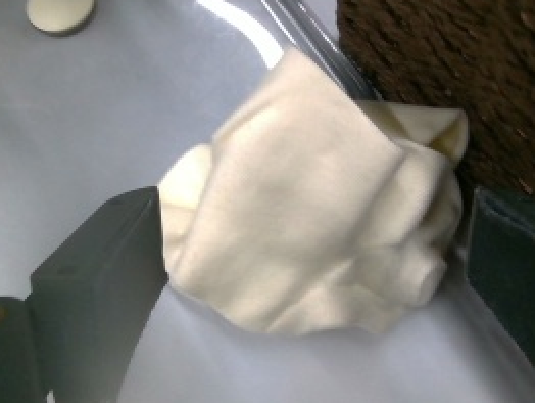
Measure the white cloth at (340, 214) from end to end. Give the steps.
Actual size ≈ 10.5 cm
Edges: (185, 157), (442, 253)
Apparent size = √((442 − 185)² + (253 − 157)²) = 274 px
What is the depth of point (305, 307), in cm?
14.8
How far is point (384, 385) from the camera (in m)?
0.16
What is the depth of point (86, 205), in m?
0.20
